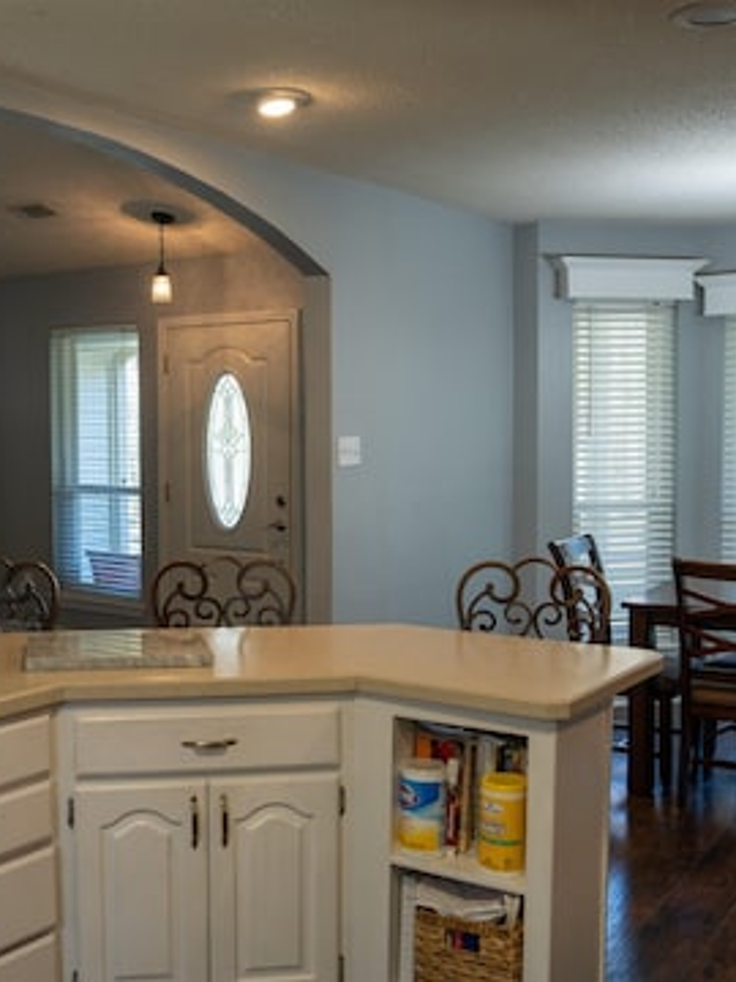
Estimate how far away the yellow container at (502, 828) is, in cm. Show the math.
Edges: (503, 771), (501, 872)
Real size ~ 19.8 cm
Apparent size = sqrt((503 - 501)**2 + (872 - 771)**2) = 101 px
Focal length ~ 1190 px
Depth = focal length * real size / apparent size = 1190 * 19.8 / 101 = 233.3 cm
